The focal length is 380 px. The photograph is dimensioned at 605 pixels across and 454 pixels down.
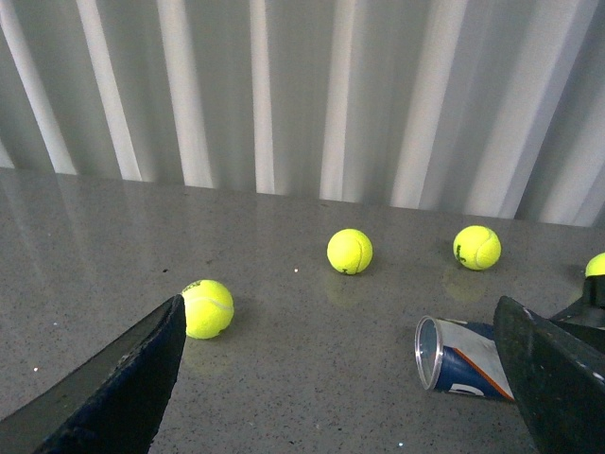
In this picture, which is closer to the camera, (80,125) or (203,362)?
(203,362)

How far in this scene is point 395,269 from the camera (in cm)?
58.5

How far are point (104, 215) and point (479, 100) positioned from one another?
69.9 cm

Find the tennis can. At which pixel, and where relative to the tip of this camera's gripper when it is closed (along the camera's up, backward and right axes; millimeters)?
[463, 357], offset (-103, -270, 152)

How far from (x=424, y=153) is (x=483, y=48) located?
18.8 cm

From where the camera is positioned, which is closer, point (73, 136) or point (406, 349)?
point (406, 349)

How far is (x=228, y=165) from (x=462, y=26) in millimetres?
487

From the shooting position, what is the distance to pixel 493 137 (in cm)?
67.8

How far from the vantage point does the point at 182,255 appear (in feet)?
1.922

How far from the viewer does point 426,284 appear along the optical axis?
1.827ft

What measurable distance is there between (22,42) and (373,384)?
32.70 inches

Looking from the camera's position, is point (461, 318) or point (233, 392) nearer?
point (233, 392)

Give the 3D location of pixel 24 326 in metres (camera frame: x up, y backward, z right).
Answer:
(-0.113, -0.447, -0.333)

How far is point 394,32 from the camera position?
0.608 meters

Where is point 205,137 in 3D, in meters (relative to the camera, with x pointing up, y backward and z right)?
(0.186, -0.740, -0.189)

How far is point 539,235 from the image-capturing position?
2.294 feet

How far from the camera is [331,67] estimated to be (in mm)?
639

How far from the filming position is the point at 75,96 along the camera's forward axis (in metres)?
0.756
